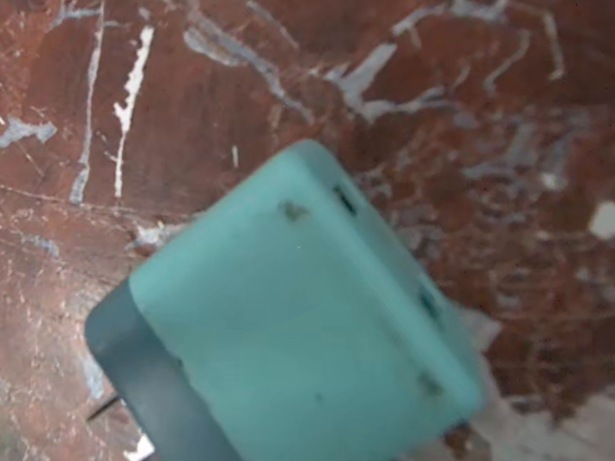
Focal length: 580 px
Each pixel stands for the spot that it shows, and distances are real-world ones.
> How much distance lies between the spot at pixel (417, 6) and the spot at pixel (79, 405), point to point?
10.2 centimeters.
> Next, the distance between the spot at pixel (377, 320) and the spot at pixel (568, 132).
4.0 centimeters.
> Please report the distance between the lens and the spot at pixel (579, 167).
9.9 centimeters.
